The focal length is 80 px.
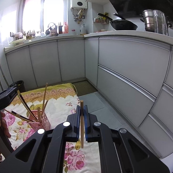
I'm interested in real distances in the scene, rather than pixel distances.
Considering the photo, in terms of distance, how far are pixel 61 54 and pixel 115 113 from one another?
102.7 centimetres

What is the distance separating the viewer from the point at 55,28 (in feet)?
4.023

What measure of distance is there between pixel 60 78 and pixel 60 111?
2.864 ft

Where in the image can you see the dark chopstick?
(26, 106)

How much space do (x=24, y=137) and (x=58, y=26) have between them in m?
1.797

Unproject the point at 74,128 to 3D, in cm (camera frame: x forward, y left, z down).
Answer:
(7.5, 1.2, 4.2)

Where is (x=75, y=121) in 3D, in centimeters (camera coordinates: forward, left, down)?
(8.5, 1.2, 3.9)

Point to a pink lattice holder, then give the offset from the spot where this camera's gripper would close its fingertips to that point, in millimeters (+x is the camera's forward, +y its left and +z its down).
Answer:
(40, 122), offset (131, 168, 101)

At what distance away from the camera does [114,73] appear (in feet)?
2.361

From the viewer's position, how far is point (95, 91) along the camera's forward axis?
1.190 m

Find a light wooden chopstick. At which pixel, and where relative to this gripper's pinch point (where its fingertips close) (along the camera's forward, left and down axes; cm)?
(81,128), offset (-0.2, 0.1, 3.1)

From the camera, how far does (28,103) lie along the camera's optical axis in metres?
0.466

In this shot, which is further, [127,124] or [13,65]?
[13,65]

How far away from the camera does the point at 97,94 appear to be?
112.4cm

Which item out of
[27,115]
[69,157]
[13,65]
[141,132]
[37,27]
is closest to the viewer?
[69,157]

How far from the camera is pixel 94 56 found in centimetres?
97.9

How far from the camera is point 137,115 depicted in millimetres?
536

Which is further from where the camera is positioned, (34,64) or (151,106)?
(34,64)

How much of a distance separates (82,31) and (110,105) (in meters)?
1.433

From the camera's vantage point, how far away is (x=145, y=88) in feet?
1.456
